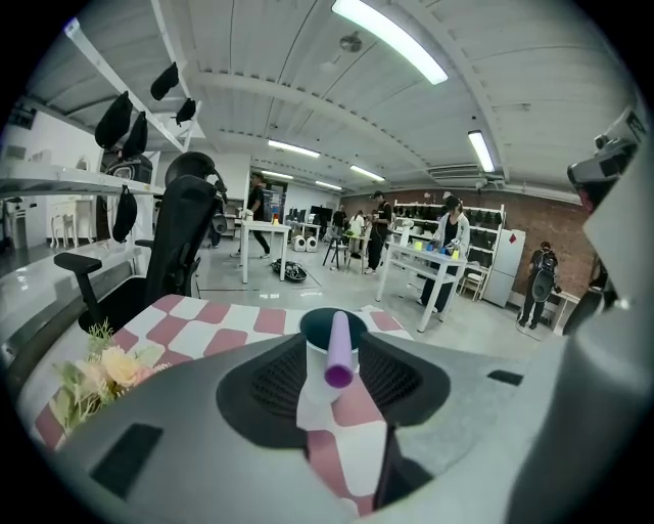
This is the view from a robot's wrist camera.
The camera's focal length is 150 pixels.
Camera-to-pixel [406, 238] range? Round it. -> 1.8 metres
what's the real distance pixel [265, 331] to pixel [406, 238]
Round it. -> 1.9 metres
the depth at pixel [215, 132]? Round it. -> 2.5 metres
